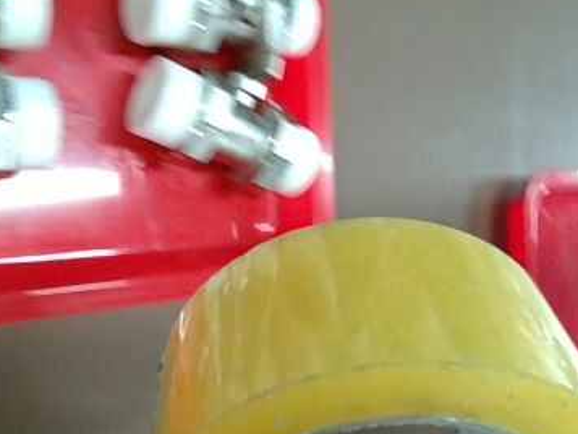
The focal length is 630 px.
Give me the depth of the spot at pixel 63,425. -> 30.6 cm
How much distance separates the camera from the spot at pixel 332,355? -> 11.3 cm
What's nearer the camera in this picture, the spot at pixel 59,97 or the spot at pixel 467,400? -> the spot at pixel 467,400
